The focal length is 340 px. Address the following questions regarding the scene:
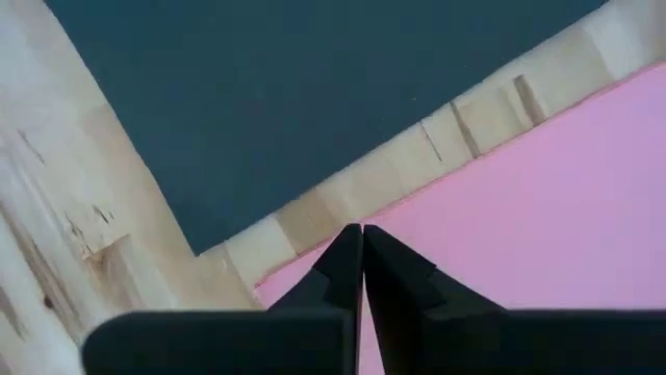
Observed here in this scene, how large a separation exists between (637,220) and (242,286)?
250mm

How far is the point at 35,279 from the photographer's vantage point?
0.766ft

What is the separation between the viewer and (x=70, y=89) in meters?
0.224

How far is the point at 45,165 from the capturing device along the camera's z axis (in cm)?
22.8

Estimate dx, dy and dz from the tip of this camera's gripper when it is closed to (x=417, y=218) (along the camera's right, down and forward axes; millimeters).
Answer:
(44, 0, 104)

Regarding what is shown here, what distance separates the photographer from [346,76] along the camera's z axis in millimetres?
211

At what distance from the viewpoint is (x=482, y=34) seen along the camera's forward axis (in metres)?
0.204

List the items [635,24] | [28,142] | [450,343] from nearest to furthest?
[450,343] → [635,24] → [28,142]

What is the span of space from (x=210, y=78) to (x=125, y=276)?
0.145m

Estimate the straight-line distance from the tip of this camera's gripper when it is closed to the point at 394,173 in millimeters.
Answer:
111

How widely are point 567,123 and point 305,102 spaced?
161mm

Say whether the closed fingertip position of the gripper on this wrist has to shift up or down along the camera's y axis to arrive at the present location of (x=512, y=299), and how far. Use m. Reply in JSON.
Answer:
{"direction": "down", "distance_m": 0.051}

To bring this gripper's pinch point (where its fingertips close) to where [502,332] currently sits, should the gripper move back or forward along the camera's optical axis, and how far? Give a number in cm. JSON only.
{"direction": "back", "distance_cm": 7.2}

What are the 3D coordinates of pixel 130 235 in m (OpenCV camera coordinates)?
(-0.136, 0.032, 0.227)

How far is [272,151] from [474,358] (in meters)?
0.189

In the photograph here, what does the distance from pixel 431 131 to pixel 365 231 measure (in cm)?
13.1

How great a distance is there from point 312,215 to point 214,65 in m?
0.115

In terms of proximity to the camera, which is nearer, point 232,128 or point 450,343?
point 450,343

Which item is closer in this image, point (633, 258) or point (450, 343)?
point (450, 343)

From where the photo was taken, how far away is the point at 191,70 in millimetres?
218

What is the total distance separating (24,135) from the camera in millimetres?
228

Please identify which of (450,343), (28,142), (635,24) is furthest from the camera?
(28,142)

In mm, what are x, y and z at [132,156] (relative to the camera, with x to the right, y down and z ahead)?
(-133, -21, 224)

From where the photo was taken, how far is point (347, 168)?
215mm

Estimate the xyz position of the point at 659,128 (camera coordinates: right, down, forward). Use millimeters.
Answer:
(196, -36, 200)

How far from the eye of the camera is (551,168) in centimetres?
20.6

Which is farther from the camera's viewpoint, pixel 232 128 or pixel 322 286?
pixel 232 128
